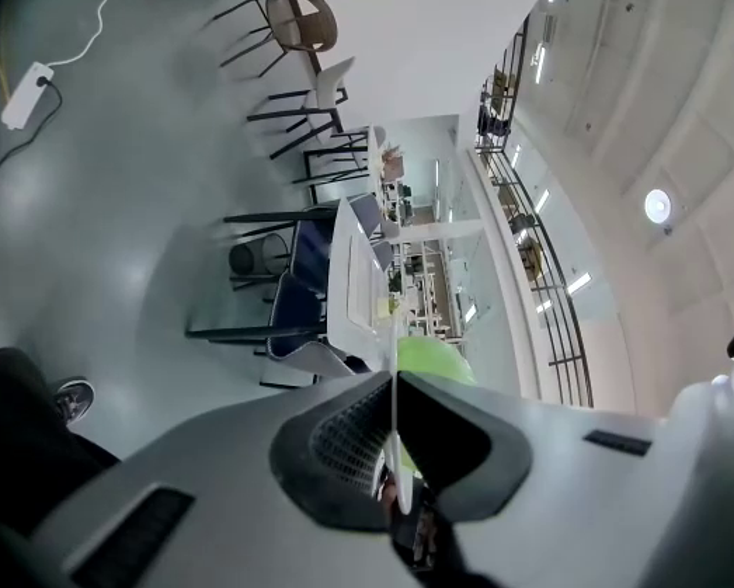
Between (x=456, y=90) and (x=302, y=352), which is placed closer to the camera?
(x=302, y=352)

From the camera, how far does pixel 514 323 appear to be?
288.7cm

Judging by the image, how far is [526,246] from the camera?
11.570 feet

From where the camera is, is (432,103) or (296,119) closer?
(296,119)

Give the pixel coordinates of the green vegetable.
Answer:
(437, 361)

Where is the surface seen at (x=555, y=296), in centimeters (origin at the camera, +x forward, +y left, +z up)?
(303.6, -341.6, -13.4)

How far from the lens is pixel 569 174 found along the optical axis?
3.46 metres

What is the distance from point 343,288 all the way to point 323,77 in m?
1.38

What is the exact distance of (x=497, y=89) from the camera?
2862mm

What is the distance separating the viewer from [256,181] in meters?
1.30

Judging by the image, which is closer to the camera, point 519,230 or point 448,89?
point 448,89

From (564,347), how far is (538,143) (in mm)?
5661

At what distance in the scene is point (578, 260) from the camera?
3668 mm

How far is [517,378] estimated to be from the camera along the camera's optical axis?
2674 mm

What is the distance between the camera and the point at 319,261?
1.28m

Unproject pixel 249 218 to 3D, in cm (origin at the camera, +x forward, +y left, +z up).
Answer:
(102.4, 63.2, 38.6)

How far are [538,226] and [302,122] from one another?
464.1cm

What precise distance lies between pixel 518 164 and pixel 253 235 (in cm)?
805.9
